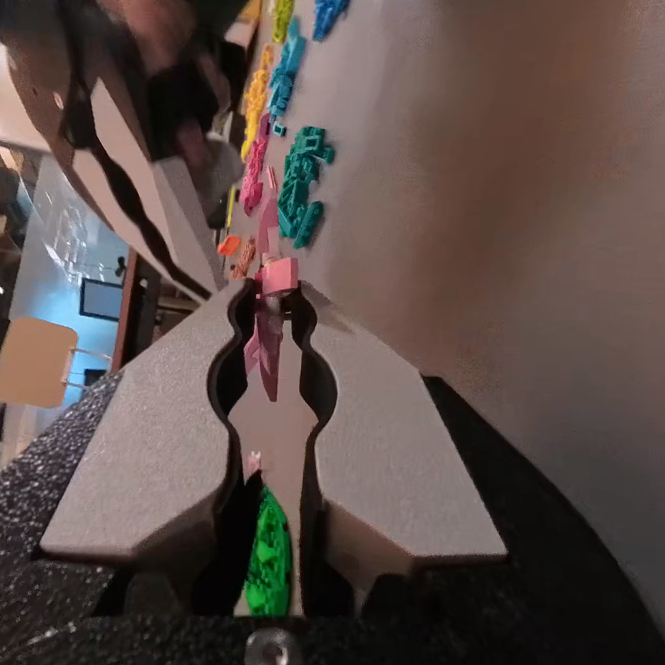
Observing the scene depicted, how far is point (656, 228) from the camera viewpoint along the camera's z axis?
0.095m

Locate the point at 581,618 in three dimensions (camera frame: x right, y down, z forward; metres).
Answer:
(0.029, 0.035, 0.062)

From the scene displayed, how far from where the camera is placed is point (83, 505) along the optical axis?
6.4 cm

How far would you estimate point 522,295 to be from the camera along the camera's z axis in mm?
121

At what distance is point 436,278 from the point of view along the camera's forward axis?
0.155 meters

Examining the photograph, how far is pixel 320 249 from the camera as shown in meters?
0.261

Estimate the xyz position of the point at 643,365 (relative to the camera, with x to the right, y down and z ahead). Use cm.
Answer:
(5.4, 0.6, 9.3)

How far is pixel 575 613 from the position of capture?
0.204ft

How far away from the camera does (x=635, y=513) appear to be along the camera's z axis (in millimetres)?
90

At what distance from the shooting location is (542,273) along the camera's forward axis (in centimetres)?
11.6

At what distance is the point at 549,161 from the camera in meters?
0.120
